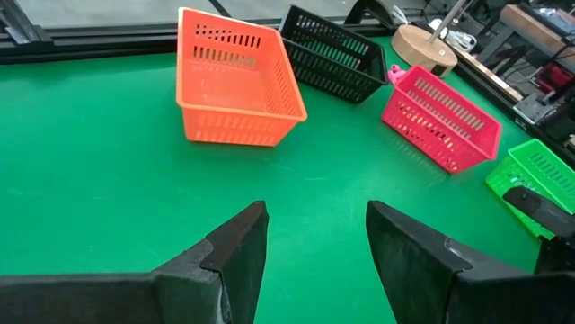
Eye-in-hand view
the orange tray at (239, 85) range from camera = 35.3 cm.
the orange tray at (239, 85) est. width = 11.6 cm.
